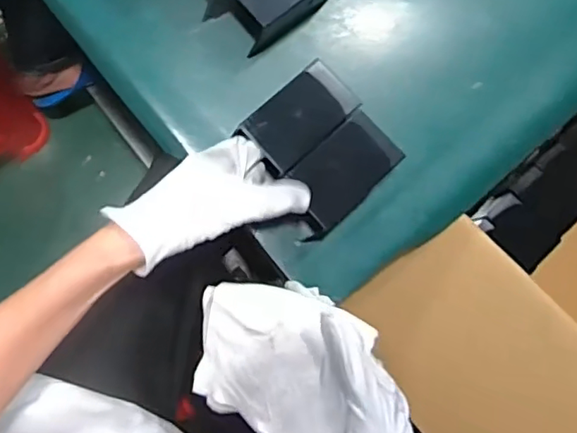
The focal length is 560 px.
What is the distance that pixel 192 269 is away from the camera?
1.07m

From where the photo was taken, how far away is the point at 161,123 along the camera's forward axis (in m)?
0.51

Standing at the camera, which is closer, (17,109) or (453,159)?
(453,159)

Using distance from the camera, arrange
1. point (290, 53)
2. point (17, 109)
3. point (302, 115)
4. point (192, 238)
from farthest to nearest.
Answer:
point (17, 109) > point (290, 53) > point (302, 115) > point (192, 238)

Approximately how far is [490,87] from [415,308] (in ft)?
0.77

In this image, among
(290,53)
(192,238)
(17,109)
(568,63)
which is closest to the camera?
(192,238)

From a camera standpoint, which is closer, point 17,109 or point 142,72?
point 142,72

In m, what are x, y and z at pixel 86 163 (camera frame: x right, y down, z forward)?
(-0.447, -0.115, 1.181)

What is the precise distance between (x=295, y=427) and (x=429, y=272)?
9.34 inches

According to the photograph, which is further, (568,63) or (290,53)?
(568,63)

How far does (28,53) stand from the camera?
86.2cm

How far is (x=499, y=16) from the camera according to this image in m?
0.58

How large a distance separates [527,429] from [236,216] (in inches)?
15.11

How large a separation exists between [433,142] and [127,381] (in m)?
0.75

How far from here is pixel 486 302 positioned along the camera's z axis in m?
0.61

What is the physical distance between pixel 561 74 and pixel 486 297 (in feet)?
0.75

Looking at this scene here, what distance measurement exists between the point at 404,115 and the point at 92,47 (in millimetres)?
304

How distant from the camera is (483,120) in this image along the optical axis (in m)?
0.57

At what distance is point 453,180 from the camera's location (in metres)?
0.56

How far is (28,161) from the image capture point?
3.798 feet

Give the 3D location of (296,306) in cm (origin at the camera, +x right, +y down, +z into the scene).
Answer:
(0.2, 6.6, 45.7)

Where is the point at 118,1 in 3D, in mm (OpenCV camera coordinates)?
(-166, -212, 509)

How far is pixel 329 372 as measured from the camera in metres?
0.46
